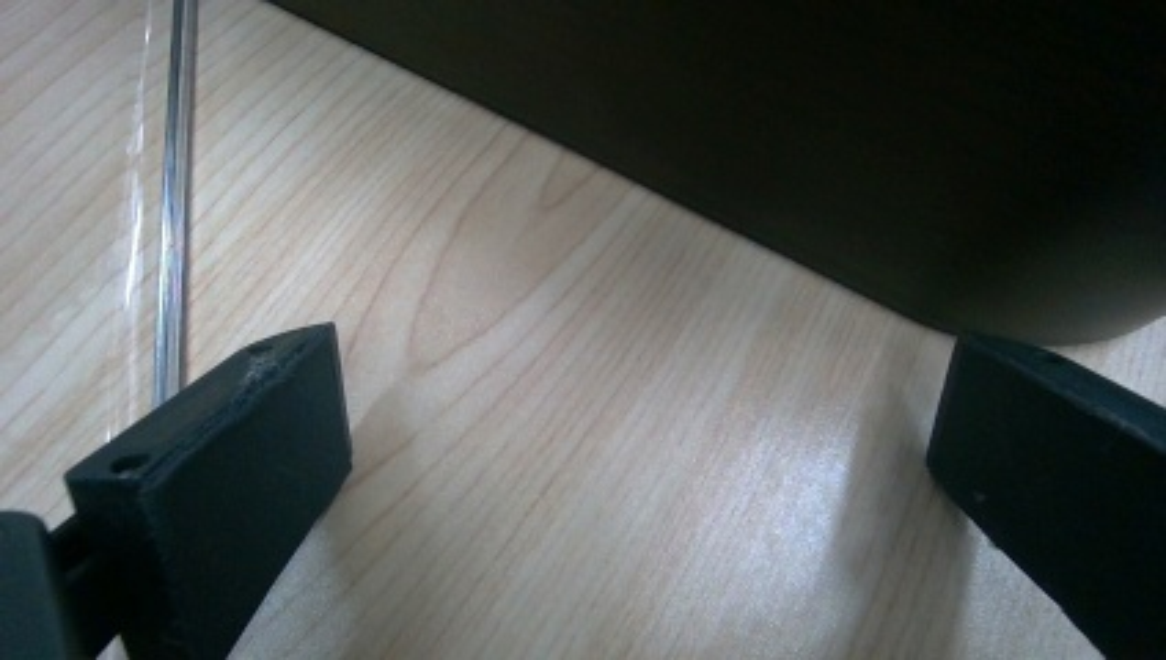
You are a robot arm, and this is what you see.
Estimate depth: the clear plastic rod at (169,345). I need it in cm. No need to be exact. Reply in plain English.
Maybe 10 cm.
